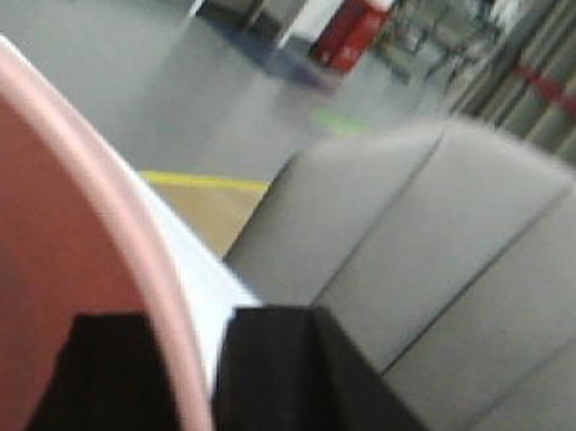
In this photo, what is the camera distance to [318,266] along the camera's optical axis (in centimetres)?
113.9

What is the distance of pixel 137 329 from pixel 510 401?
38.98 inches

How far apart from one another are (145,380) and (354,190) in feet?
3.371

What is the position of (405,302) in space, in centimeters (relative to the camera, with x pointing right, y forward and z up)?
(13.7, 114.3, -10.1)

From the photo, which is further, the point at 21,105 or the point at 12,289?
the point at 12,289

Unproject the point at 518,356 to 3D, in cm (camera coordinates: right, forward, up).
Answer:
(24.5, 107.2, -14.9)

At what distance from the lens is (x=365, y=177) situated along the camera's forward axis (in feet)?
3.679

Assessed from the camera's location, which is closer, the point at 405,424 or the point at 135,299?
the point at 405,424

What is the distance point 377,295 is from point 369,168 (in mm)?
152

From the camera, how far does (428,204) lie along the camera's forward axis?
3.739ft

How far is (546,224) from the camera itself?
1.126m

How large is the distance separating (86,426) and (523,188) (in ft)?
3.581

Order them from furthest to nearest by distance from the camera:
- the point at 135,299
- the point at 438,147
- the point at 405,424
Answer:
the point at 438,147
the point at 135,299
the point at 405,424

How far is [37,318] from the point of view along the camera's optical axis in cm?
14.4

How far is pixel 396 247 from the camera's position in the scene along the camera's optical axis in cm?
114.2

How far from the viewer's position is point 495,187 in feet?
3.741

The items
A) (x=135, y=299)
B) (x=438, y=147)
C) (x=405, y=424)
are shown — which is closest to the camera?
(x=405, y=424)

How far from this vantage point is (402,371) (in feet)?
3.739

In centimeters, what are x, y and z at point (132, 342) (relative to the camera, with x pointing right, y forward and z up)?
(-1.7, 10.5, -1.4)

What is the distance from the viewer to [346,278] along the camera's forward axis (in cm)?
114.8

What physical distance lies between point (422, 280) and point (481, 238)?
0.084m

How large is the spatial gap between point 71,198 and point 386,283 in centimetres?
103.2
